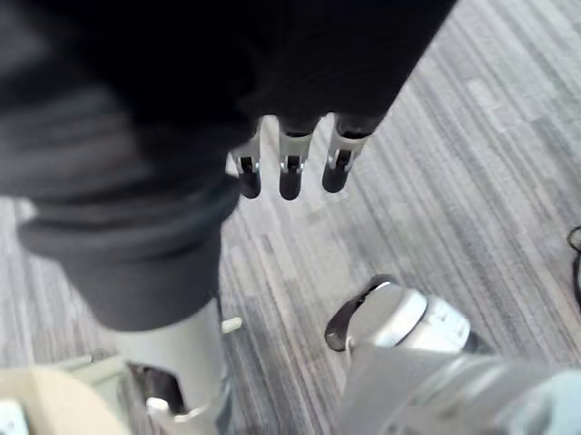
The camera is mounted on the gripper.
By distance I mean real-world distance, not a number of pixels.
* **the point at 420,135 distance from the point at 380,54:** 65.7 centimetres
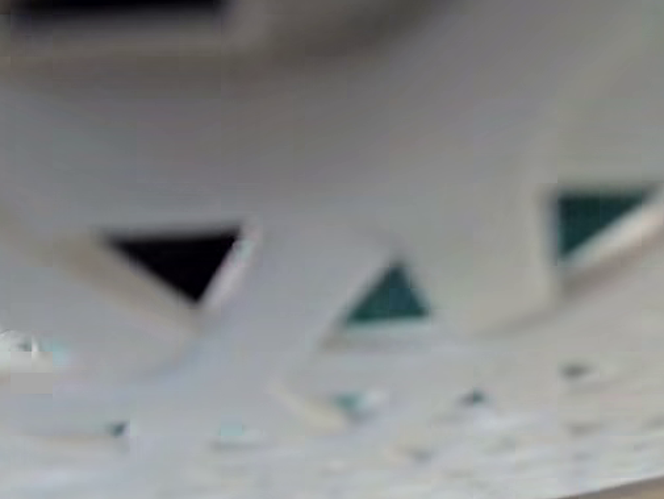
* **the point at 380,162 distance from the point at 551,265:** 4.7 centimetres
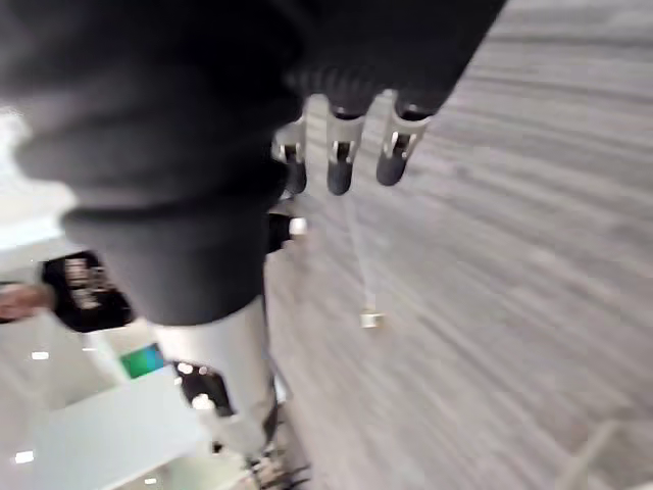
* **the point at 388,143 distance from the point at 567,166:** 60.5 centimetres
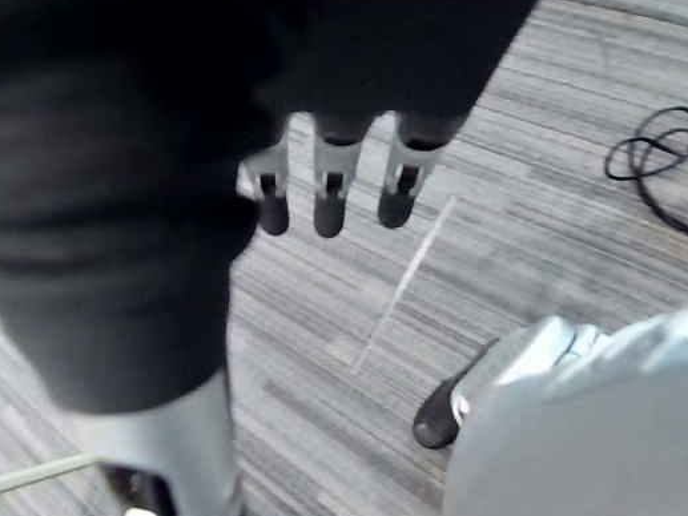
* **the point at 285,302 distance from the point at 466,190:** 35.5 centimetres
